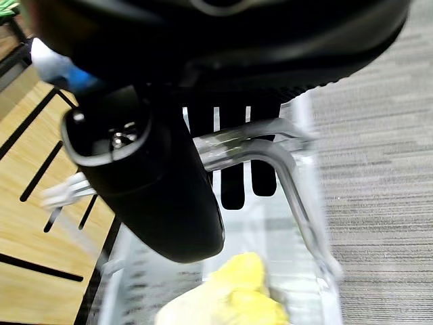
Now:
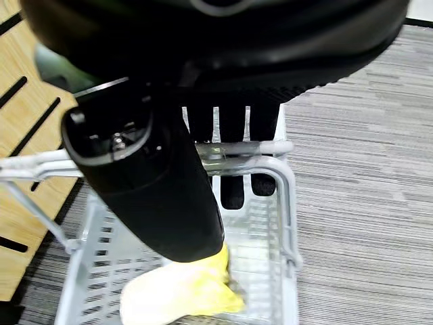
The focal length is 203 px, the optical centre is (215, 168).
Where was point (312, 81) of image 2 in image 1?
on the gripper
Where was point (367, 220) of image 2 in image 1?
[409, 202]
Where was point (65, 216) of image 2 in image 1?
[113, 247]
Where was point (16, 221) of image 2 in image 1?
[71, 256]
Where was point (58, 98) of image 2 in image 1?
hidden
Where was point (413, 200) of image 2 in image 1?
out of view
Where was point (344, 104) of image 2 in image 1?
[359, 83]
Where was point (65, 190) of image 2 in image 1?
[108, 225]
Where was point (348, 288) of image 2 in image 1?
[396, 281]
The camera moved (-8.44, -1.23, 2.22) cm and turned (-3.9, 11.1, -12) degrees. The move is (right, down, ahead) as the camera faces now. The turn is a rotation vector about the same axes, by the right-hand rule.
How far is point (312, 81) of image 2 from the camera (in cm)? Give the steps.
Match in image 1: it moves with the camera, so can't triangulate
Depth by eye: about 5.6 cm
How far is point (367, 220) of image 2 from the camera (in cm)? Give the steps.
Match in image 1: (409, 202)
Lens distortion: small
With the camera's turn undone = (409, 202) rotated by (3.9, -11.1, 12) degrees = (335, 214)
Parallax in x = 335 - 367 = -32 px
Pixels from centre = 335 - 215 = 120 px
Depth = (focal length * move right - pixels from centre * move ahead) / parallax = (203 * (-8.44) - 120 * 2.22) / (-32) = (-1713.32 - 266.4) / (-32) = -1979.72 / (-32) = 61.9 cm
